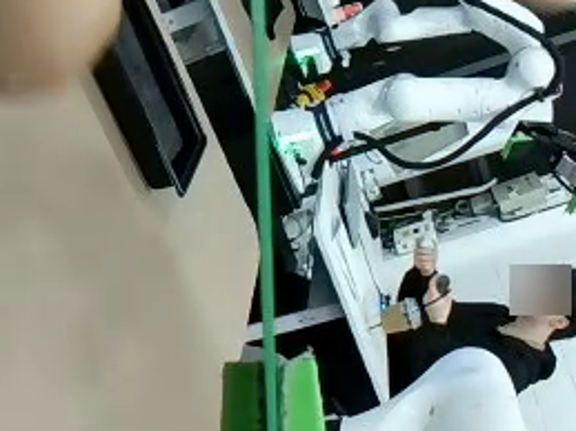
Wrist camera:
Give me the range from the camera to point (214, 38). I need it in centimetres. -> About 203.2 cm
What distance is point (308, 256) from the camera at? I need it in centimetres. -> About 205.4 cm
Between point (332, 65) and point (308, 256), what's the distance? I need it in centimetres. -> About 80.9 cm
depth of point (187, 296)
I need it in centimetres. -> About 72.7 cm
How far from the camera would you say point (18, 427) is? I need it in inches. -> About 16.5 in
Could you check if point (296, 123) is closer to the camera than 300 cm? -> Yes
